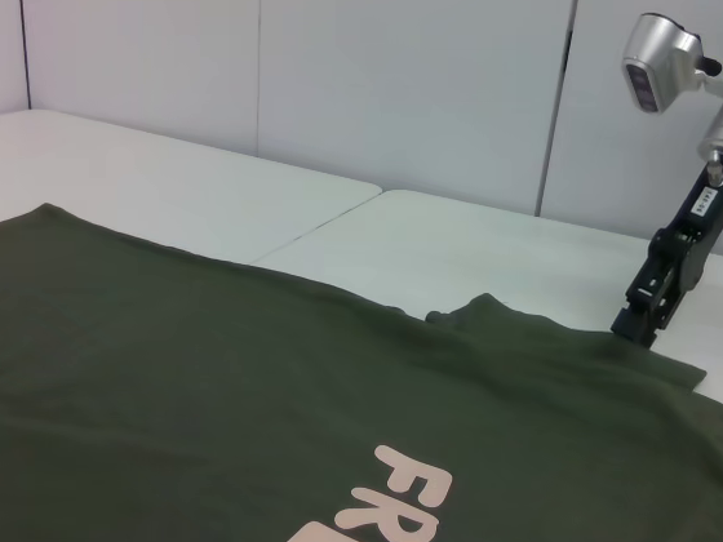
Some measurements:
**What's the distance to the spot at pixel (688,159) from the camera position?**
79.8 centimetres

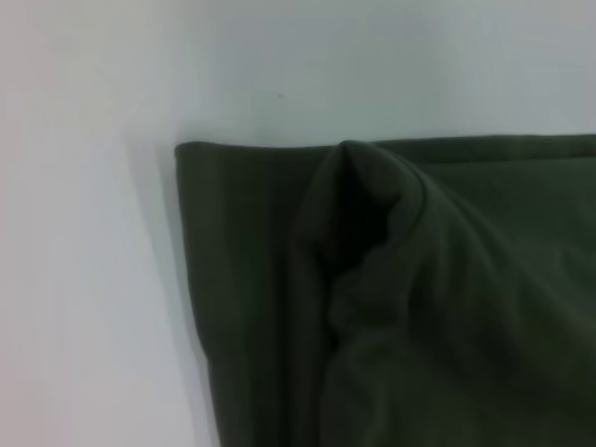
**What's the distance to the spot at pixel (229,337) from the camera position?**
20.2 centimetres

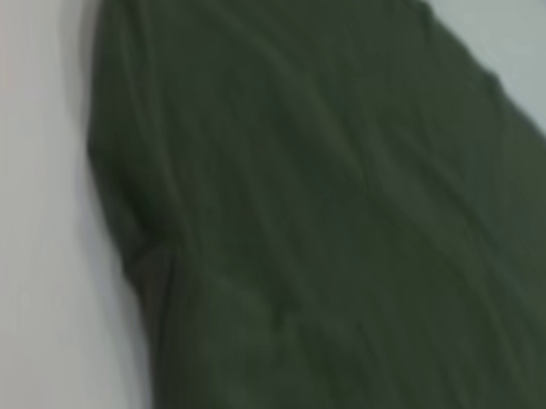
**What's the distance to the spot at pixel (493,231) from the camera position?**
55.4 centimetres

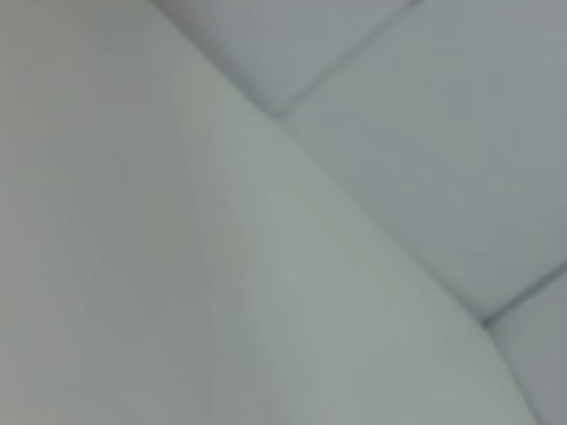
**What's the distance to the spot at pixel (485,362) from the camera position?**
111.1 centimetres

